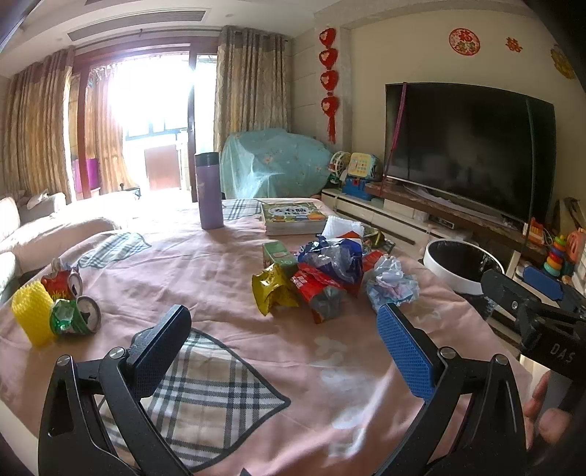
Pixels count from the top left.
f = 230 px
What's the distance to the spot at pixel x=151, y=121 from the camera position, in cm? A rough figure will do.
The spot at pixel x=151, y=121 sits about 284 cm away.
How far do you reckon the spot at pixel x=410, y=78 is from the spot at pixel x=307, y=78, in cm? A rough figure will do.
Close to 132 cm.
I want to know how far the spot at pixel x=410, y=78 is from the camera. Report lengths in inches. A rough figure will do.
The spot at pixel x=410, y=78 sits about 45 in away.
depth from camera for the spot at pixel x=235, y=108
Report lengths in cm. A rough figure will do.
About 216 cm from the camera.
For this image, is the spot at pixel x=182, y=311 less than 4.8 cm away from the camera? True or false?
false
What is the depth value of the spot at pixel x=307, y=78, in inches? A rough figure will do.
82 in or so.
